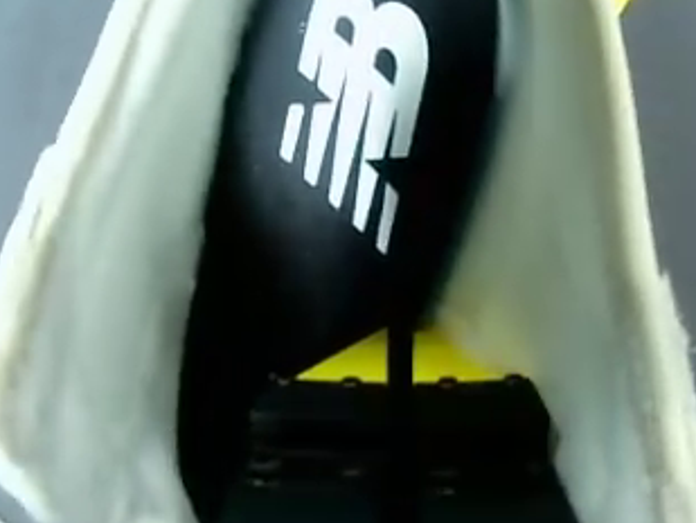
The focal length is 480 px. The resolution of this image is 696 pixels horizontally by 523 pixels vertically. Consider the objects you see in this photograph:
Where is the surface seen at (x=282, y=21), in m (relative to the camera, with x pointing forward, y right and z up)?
(0.095, -0.015, 0.052)

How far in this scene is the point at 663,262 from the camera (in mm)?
122

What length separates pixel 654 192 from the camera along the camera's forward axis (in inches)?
4.75

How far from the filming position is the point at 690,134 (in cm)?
11.6

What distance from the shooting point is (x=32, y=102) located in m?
0.164

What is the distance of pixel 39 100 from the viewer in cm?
16.3

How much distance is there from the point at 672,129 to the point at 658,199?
0.89 inches

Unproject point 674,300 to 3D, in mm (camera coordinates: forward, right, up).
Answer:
(123, 100, -17)

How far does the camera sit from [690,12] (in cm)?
10.9

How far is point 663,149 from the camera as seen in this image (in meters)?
0.118

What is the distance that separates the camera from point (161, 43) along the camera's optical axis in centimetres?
6.4

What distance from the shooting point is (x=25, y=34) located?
6.42 inches

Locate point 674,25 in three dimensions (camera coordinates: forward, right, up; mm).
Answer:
(111, 105, 71)
